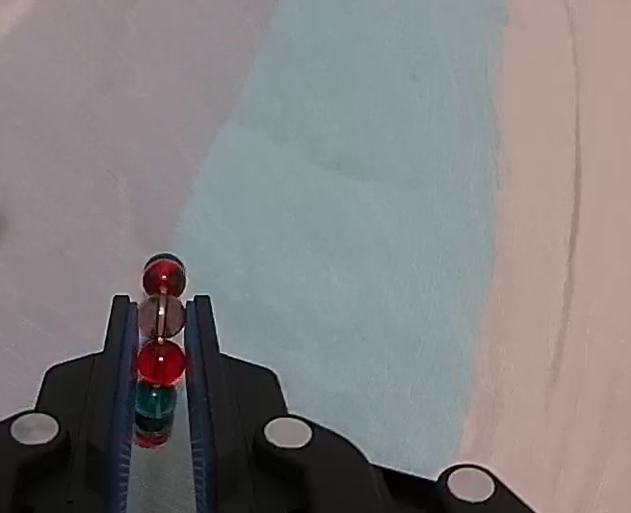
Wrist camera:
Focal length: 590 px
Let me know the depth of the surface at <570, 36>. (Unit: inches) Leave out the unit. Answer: 14.9
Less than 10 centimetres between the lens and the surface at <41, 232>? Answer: nope
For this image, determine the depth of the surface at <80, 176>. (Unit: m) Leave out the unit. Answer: 0.265
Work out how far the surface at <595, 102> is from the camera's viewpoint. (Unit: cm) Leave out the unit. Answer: 35.0
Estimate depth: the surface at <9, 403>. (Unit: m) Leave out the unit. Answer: 0.215
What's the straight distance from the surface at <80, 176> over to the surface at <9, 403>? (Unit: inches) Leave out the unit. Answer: 4.5
